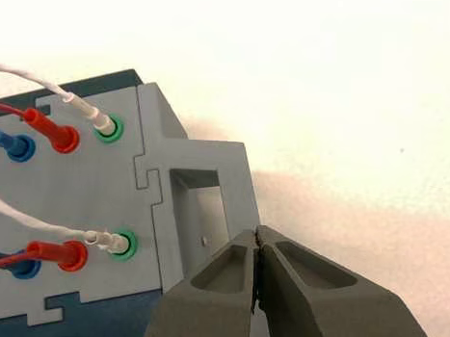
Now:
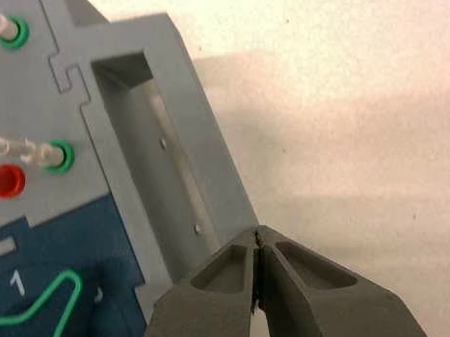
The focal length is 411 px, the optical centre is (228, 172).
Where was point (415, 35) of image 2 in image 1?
out of view
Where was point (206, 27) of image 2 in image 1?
[426, 140]
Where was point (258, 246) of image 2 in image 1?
on the gripper
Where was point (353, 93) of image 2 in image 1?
out of view
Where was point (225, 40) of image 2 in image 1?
[443, 157]
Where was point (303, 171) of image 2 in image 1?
out of view
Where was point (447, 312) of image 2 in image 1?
out of view
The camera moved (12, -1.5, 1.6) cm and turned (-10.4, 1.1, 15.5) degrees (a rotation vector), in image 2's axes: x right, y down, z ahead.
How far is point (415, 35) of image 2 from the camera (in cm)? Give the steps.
In image 1: out of view, so can't triangulate
Estimated depth ≈ 22.5 cm
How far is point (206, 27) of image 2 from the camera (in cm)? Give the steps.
In image 1: (426, 140)
Lens distortion: small
With the camera's turn undone = (426, 140) rotated by (10.4, -1.1, -15.5) degrees = (398, 11)
Parallax in x = 398 - 206 = 192 px
Pixels from centre = 398 - 228 = 170 px
Depth = (focal length × move right - pixels from centre × move ahead) / parallax = (411 × 12 - 170 × 1.6) / 192 = (4932 - 272) / 192 = 4660 / 192 = 24.3 cm
